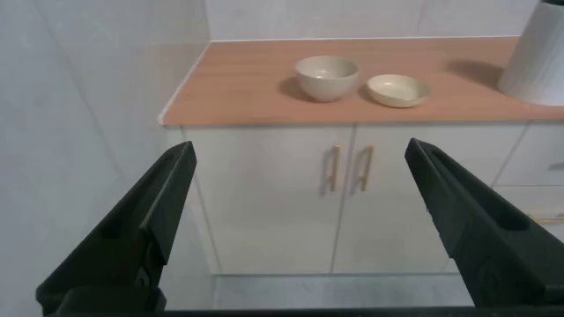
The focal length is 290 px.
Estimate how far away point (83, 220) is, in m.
0.361
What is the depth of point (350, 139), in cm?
65.0
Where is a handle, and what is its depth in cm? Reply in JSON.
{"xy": [371, 146], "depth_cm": 66.0}
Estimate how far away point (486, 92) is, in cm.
69.1
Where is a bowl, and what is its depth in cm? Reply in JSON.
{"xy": [320, 84], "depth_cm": 59.5}
